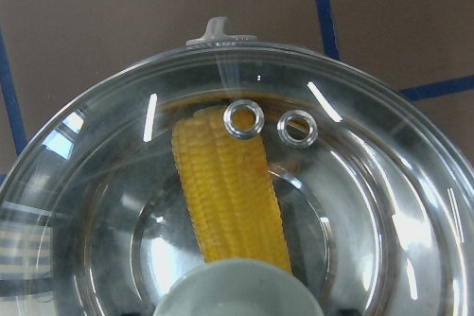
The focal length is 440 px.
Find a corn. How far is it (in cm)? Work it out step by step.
Pixel: (226, 182)
Endpoints: (188, 205), (271, 184)
Size in the image = sqrt((271 - 188)^2 + (205 - 184)^2) = 86 px
True size ≈ 4.8 cm
Distance from the camera = focal length * true size / size in the image = 440 * 4.8 / 86 = 24.6 cm
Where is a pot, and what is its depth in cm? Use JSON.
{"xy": [73, 191], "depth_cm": 22.1}
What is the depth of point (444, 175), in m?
0.187
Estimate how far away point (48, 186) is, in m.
0.207
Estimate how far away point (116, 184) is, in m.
0.247
